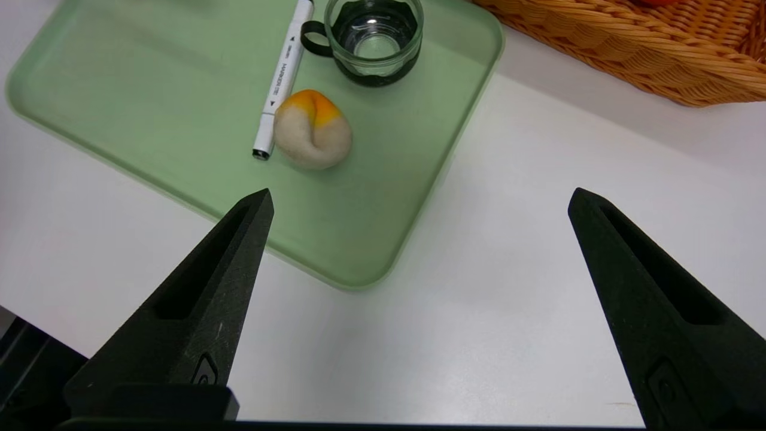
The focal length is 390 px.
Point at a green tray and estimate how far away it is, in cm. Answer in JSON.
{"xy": [139, 78], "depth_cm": 34.8}
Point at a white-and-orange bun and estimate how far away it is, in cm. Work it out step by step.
Location: (312, 129)
Opposite edges: (282, 103), (340, 161)
Apparent span = sqrt((340 - 282)^2 + (161 - 103)^2) = 82 px
True span ≈ 6.0 cm
Distance = focal length * true span / apparent span = 390 * 6.0 / 82 = 28.5 cm
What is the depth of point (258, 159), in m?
0.330
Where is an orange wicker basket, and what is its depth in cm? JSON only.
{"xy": [682, 48], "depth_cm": 24.3}
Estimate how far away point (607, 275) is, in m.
0.095
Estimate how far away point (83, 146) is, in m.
0.337
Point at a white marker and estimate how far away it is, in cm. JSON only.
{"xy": [285, 72], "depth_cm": 33.3}
